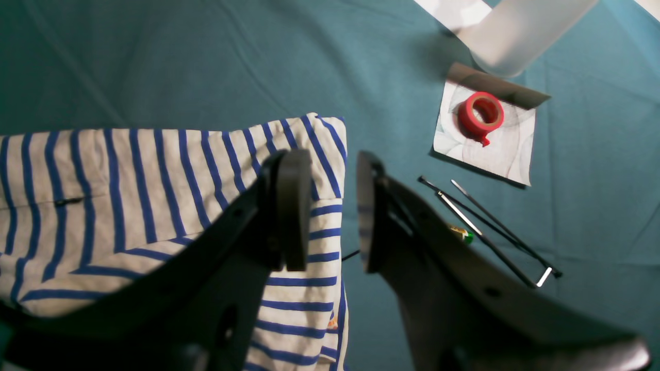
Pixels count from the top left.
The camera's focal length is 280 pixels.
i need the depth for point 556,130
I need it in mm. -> It's roughly 350 millimetres from the lens.
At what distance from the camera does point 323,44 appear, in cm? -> About 31.1 centimetres from the camera.
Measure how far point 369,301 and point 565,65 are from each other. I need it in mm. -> About 413 millimetres, straight-line.
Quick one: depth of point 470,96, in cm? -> 31.6 centimetres or so.
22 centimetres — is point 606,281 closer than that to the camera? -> No.
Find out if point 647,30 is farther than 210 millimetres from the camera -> Yes.
